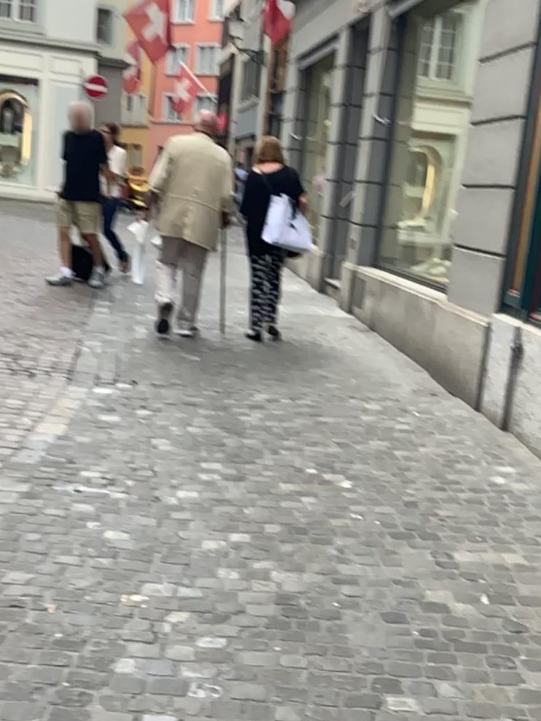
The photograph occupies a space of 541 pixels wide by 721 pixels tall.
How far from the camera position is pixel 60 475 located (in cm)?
472

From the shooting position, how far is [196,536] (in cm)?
421

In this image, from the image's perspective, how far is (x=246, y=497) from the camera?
472cm

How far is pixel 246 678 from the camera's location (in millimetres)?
3095

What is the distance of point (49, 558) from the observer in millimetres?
3822

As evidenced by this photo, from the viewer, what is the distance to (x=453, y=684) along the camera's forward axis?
3.15m

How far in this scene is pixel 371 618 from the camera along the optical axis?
359cm

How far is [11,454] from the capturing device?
4923 mm
